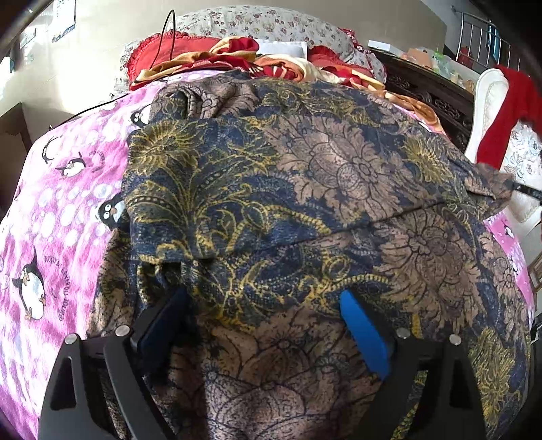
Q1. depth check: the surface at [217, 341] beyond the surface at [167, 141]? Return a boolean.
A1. False

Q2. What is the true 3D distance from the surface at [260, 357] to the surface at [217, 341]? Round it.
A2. About 0.02 meters

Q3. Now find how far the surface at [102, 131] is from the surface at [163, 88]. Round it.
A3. About 0.09 meters

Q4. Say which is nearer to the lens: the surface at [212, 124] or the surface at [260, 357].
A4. The surface at [260, 357]

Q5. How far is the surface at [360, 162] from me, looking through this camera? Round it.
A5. About 0.17 meters

